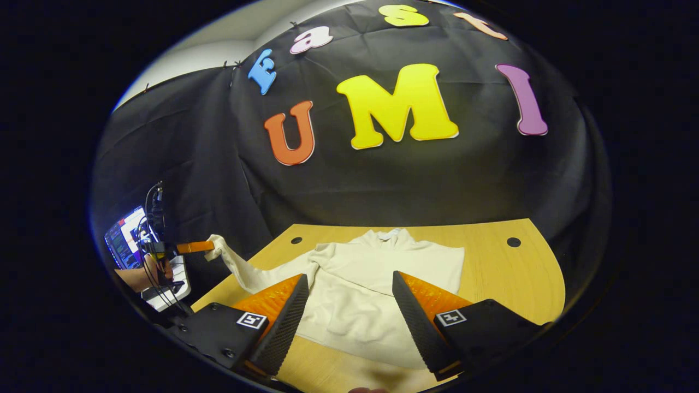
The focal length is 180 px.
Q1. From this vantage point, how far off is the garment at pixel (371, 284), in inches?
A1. 14.7 inches.

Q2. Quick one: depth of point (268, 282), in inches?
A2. 17.3 inches.

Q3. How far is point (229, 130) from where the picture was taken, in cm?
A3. 82.6 centimeters.

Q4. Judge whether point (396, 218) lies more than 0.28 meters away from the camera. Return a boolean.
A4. True

